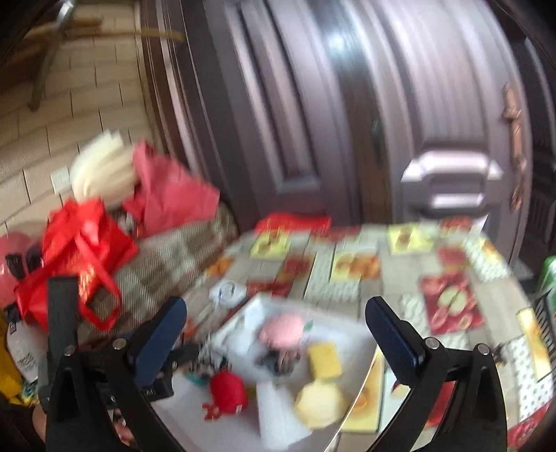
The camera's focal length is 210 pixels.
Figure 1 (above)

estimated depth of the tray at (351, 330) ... 307 mm
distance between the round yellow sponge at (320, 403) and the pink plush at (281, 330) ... 144 mm
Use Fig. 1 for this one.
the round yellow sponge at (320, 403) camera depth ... 199 mm
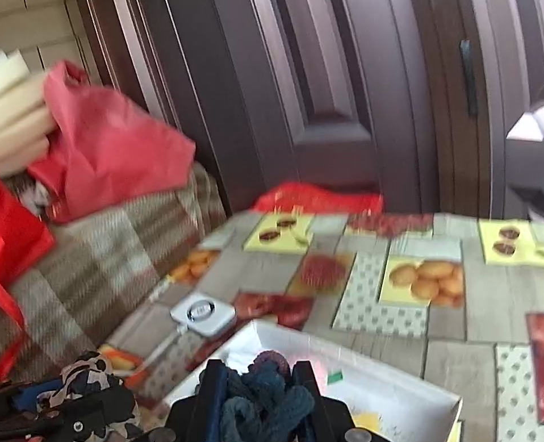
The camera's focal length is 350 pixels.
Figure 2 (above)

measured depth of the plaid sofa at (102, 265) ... 585 mm
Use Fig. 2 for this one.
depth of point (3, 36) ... 632 mm
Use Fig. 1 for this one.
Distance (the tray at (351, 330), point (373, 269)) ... 202 mm
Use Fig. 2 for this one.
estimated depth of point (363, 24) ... 683 mm
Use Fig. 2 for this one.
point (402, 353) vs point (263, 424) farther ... point (402, 353)
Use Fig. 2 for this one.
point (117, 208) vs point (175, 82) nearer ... point (117, 208)
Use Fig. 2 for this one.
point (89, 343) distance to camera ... 553 mm
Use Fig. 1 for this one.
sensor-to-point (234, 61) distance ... 714 mm
